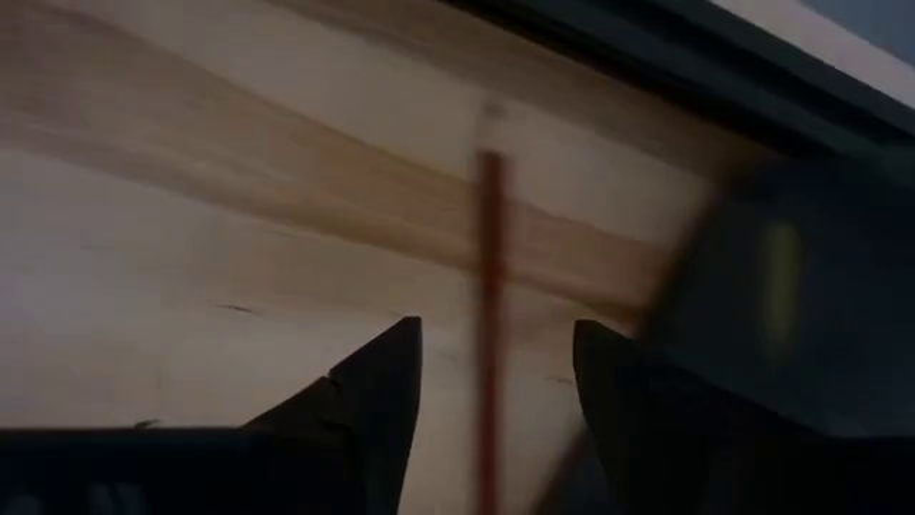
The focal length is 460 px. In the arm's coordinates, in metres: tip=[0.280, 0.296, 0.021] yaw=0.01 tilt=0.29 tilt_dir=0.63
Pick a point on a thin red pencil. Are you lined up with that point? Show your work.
Thin red pencil: pixel (493, 315)
Spot straight below the gripper: (469, 306)
Offset right in the picture ≈ 0.008 m
Offset up in the picture ≈ -0.003 m
Picture right, in the arm's axes = (cos(yaw), sin(yaw)) = (cos(0.01), sin(0.01)) = (1.000, 0.010)
Picture up, in the arm's axes = (-sin(yaw), cos(yaw)) = (-0.010, 1.000)
Move = offset right · picture right + offset up · picture up = 0.008 · (1.000, 0.010) + (-0.003) · (-0.010, 1.000) = (0.008, -0.003) m
Target = tip + move = (0.280, 0.296) + (0.008, -0.003) = (0.288, 0.293) m
Length of the move = √(0.008² + (-0.003)²) = 0.009 m
Lined up (within 0.02 m)? 0.009 < 0.02, so yes
